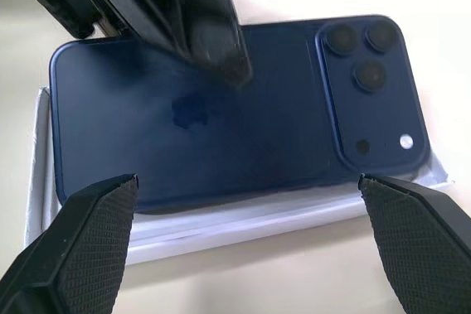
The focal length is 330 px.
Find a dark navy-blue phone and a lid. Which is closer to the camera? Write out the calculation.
Dark navy-blue phone: at (328, 113), depth ≈ 14.6 cm
Lid: at (201, 26), depth ≈ 8.5 cm
Comparison: 8.5 < 14.6
Answer: lid
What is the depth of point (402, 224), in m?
0.079
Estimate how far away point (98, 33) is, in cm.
15.4
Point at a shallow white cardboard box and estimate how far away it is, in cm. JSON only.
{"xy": [164, 235], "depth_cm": 14.2}
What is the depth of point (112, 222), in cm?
7.9
